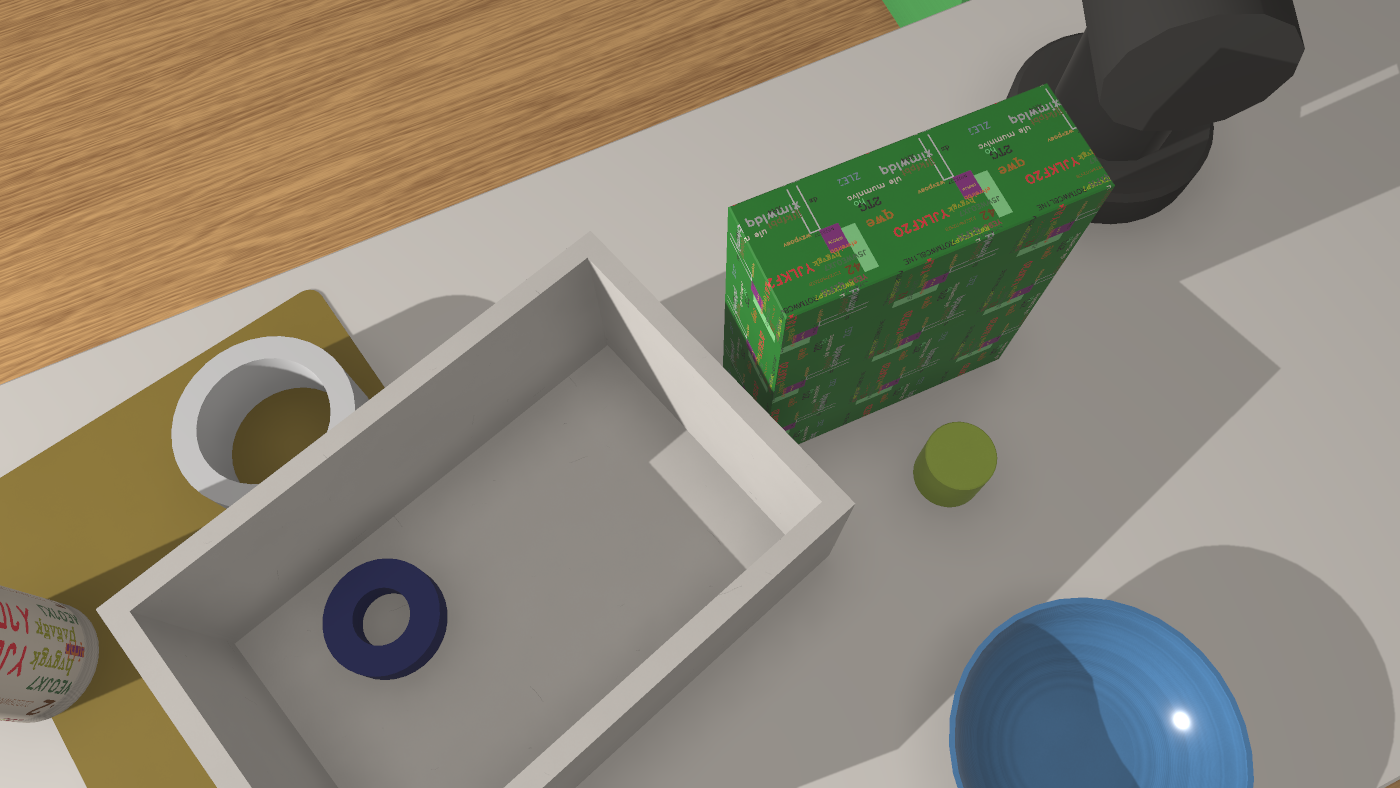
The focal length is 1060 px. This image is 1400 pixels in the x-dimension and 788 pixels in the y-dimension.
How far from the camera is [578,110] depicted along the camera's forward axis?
1.78 metres

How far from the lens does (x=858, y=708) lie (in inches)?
23.35

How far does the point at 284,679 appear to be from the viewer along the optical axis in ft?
1.96

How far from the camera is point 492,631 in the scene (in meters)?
0.61

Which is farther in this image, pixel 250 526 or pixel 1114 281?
pixel 1114 281

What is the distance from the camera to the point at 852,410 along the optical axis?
62.9cm

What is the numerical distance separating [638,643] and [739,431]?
14.5 cm

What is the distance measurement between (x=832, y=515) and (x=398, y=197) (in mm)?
1386

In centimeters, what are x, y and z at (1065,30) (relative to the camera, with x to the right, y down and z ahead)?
(26.0, -25.8, 75.4)

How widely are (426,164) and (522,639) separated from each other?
4.261 feet

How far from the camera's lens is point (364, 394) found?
65.0 cm

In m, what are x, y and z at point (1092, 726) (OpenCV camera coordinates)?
(0.216, 0.183, 0.585)

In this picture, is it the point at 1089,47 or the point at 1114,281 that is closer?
the point at 1089,47

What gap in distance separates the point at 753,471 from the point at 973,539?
0.15 m

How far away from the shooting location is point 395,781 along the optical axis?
578mm

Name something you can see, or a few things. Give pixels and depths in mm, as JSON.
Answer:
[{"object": "box", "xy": [903, 261], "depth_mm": 461}, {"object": "cylinder", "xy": [954, 464], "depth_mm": 601}]

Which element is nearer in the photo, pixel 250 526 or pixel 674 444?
pixel 250 526

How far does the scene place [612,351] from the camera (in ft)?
2.18
